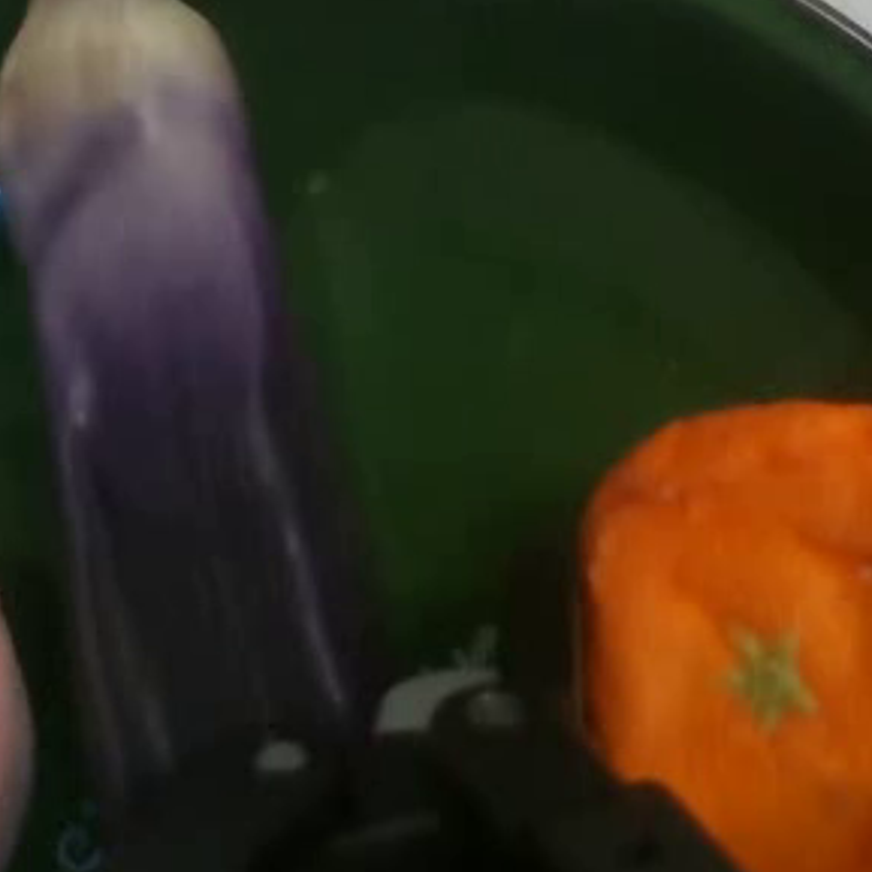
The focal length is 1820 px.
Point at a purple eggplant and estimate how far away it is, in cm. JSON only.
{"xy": [164, 348], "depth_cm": 21.2}
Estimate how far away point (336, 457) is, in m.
0.230
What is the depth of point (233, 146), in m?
0.219
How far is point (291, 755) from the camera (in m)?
0.130
